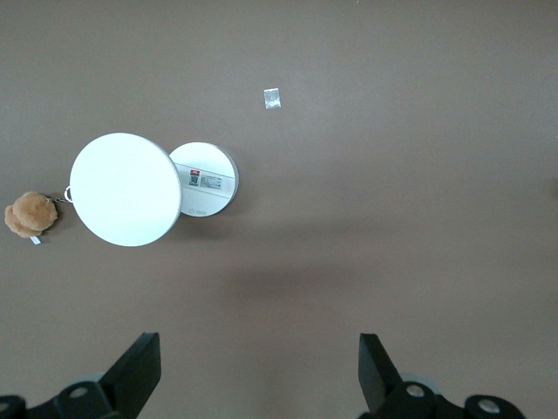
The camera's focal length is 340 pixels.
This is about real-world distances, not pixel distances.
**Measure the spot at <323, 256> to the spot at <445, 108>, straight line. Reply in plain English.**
approx 311 mm

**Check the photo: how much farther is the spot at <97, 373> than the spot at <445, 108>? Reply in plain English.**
The spot at <97, 373> sits 91 mm further back.

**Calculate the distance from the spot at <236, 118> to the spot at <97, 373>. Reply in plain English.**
Roughly 536 mm.

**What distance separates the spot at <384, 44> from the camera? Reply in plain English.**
Somewhere near 522 mm.

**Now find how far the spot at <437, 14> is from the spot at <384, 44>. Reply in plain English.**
Estimated: 89 mm.

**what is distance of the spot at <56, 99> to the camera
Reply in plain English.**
Roughly 546 mm from the viewpoint.

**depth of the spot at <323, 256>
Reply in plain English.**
It's 583 mm away.

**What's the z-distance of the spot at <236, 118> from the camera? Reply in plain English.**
It's roughly 546 mm from the lens.

